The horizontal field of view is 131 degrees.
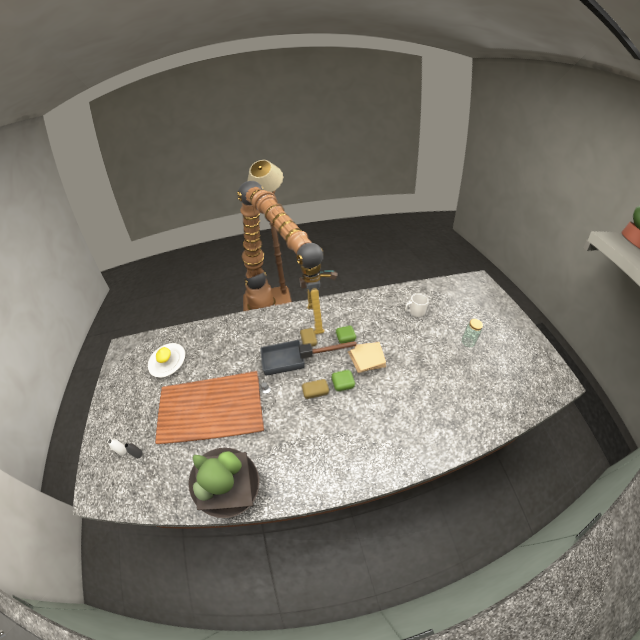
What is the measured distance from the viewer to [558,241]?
2293mm

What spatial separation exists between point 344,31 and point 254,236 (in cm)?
292.0

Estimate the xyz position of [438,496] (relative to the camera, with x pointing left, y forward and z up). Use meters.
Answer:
(-0.822, 1.555, -1.224)

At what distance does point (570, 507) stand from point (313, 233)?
4.68m

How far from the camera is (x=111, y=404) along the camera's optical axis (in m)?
1.17

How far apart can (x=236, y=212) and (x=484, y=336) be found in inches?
202.88

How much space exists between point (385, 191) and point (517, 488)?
578.0cm

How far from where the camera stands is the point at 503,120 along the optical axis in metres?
2.42

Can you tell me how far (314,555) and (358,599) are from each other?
1.395 feet

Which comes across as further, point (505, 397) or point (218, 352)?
point (218, 352)

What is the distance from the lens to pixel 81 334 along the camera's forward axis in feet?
9.14

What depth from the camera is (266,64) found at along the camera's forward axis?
10.967 feet

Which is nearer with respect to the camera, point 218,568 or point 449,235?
point 218,568

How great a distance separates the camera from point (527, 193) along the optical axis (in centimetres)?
254.7

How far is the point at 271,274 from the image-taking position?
3.54 meters

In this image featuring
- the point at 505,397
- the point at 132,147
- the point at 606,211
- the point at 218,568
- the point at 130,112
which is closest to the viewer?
the point at 505,397

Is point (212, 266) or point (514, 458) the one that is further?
point (212, 266)

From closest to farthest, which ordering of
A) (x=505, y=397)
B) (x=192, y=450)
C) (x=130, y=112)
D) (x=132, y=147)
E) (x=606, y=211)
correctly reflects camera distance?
(x=192, y=450)
(x=505, y=397)
(x=606, y=211)
(x=130, y=112)
(x=132, y=147)

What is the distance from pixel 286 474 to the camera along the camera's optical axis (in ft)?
3.13

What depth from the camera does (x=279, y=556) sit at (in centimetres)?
133.3

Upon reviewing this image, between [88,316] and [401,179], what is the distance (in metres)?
6.36

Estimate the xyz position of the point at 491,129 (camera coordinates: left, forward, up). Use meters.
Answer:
(-2.345, 2.698, 2.605)

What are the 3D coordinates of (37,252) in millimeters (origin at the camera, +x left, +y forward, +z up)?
(3269, 1989, 781)
